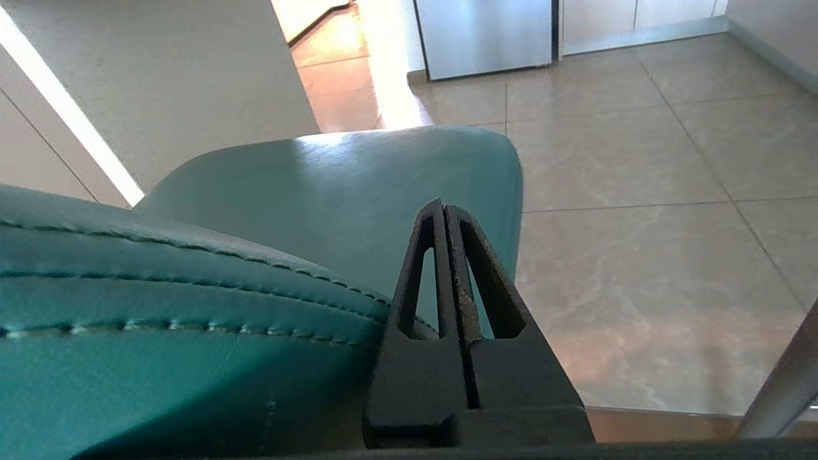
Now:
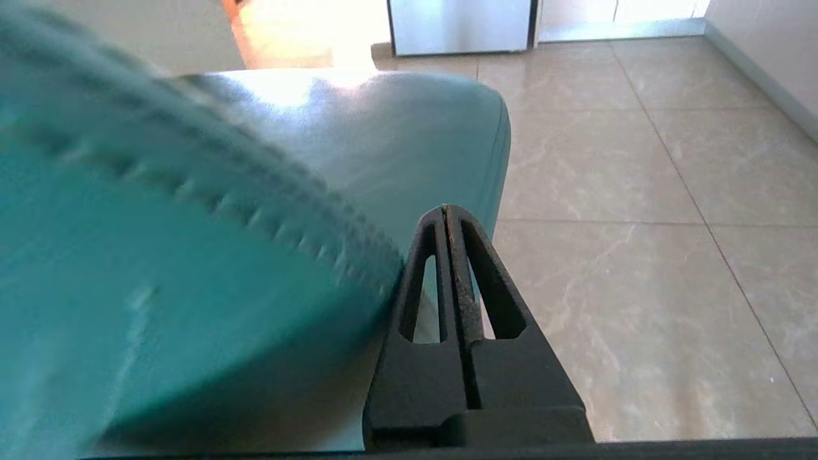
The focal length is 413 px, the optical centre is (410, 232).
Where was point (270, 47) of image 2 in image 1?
[316, 85]
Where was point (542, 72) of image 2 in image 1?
[568, 81]
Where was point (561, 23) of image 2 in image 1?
[583, 36]
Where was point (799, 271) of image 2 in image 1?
out of view
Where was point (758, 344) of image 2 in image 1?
[786, 301]
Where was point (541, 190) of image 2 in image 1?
[571, 183]
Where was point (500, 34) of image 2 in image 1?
[526, 52]
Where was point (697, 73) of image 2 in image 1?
[720, 67]
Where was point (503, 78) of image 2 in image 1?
[531, 91]
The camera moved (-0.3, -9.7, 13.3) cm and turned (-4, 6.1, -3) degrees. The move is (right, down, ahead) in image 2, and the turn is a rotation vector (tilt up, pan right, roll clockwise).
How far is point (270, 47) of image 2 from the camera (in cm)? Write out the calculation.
In image 1: (316, 85)
Lens distortion: small
Without the rotation = (316, 85) rotated by (4, -6.1, 3) degrees = (274, 40)
Shift in y = 40 − 47 = -7 px, too small to triangulate
Depth ≈ 218.0 cm
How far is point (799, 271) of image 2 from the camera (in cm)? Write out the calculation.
In image 1: out of view, so can't triangulate
Depth ≈ 89.1 cm
